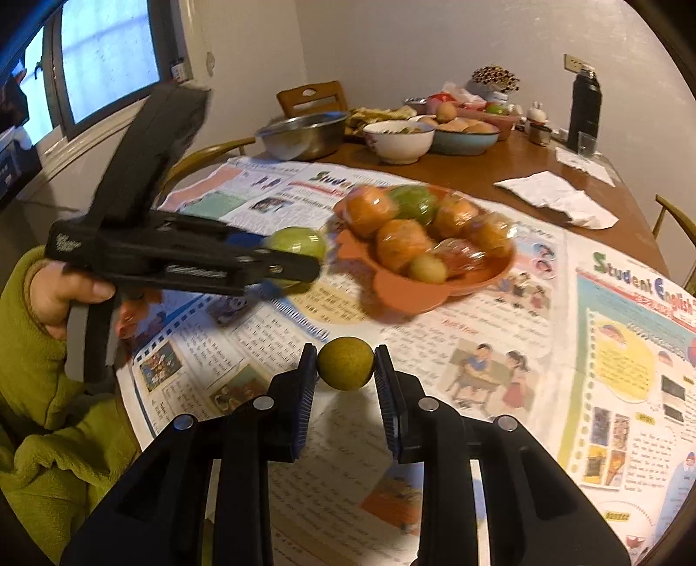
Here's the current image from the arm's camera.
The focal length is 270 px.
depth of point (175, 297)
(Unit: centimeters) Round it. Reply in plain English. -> The camera's distance to point (175, 297) comes out to 22 cm.
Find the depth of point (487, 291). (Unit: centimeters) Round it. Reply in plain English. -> From the viewpoint of this photo, point (487, 291) is 18 cm away.
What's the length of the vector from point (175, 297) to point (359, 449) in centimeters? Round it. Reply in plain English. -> The actual distance between point (175, 297) and point (359, 449) is close to 21 cm.
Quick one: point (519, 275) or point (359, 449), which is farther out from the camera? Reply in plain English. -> Checking point (359, 449) against point (519, 275), the farther from the camera turns out to be point (519, 275).
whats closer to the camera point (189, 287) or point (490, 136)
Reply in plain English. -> Of point (189, 287) and point (490, 136), the one in front from the camera's view is point (189, 287).
